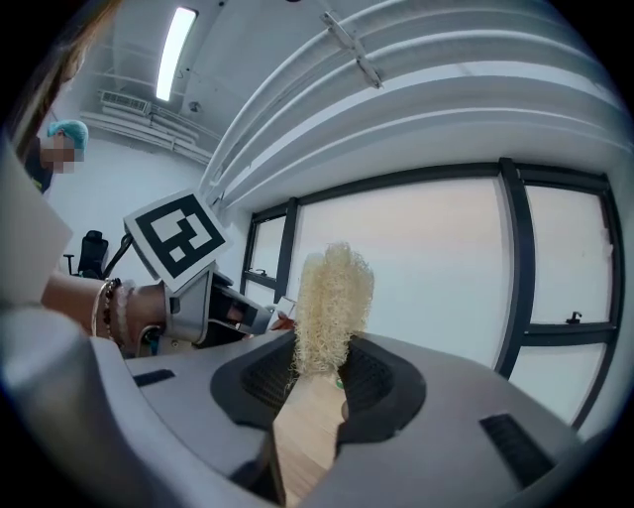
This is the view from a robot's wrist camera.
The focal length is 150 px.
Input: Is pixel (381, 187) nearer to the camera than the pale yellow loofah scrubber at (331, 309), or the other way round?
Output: That would be the pale yellow loofah scrubber at (331, 309).
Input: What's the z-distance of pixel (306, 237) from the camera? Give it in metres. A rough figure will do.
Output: Estimated at 1.36 metres.
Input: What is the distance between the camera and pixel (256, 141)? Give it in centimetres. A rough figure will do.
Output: Maybe 95 centimetres.
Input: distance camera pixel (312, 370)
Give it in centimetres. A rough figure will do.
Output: Roughly 8 centimetres from the viewpoint.
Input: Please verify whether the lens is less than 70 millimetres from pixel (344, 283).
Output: no
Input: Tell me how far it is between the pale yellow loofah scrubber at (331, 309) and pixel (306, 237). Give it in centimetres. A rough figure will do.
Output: Best guess: 128 centimetres.
